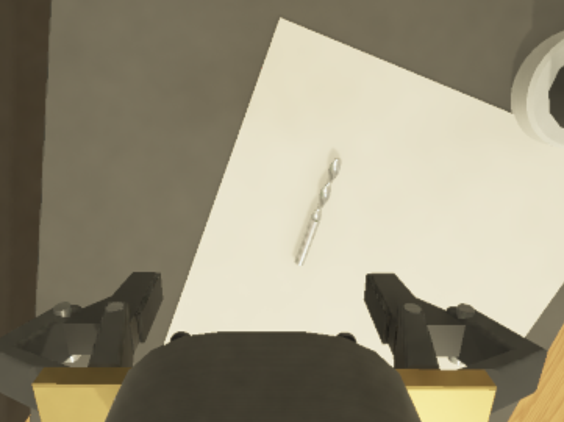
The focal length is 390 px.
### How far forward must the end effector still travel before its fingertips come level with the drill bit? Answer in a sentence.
The along-axis distance from the fingertips to the drill bit works out to 193 mm.

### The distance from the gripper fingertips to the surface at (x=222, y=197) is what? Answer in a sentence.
Measured at the fingertips, my distance to the surface at (x=222, y=197) is 204 mm.

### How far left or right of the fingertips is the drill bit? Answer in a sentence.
Measured sideways from the fingers, the position of the drill bit is 47 mm to the right.

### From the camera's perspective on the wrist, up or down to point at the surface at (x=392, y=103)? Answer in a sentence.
In the camera picture, the vertical way to aim at the surface at (x=392, y=103) is up.

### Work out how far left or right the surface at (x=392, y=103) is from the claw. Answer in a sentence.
The horizontal offset in the image from the tool tip to the surface at (x=392, y=103) is 103 mm to the right.

